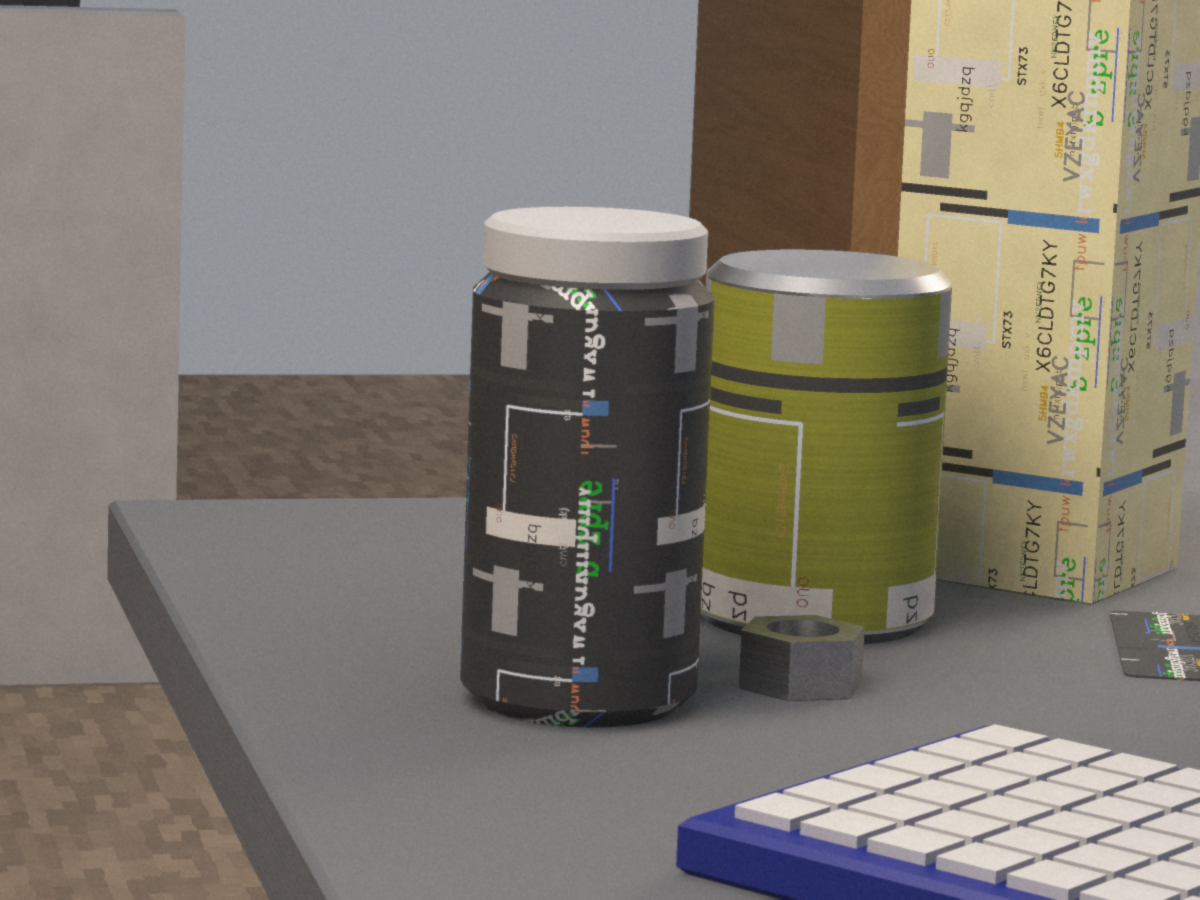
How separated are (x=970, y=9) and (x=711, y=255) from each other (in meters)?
3.50

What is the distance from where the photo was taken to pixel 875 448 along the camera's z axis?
1.12m

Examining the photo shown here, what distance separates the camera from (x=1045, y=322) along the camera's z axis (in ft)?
3.93

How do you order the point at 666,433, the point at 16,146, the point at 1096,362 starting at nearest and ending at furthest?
the point at 666,433 → the point at 1096,362 → the point at 16,146

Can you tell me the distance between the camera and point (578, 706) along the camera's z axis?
102.2 cm

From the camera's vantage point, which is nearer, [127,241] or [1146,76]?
[1146,76]

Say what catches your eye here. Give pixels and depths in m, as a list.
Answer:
- nut [801, 657]: 1.065 m

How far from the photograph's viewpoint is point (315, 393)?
5380 millimetres

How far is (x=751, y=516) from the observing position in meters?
1.13

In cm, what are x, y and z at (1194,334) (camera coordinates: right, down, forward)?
(65.6, -12.7, 420.2)

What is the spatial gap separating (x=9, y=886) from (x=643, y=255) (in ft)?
6.97

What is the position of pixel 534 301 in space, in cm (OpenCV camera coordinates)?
(-1.7, -3.9, 100.7)

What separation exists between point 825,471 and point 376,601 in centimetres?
14.9

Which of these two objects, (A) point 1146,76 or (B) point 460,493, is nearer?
(A) point 1146,76

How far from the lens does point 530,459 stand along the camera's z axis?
3.325ft

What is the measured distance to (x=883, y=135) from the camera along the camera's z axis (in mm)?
4124

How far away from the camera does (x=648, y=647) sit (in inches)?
40.34

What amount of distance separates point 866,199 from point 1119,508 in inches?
115.61
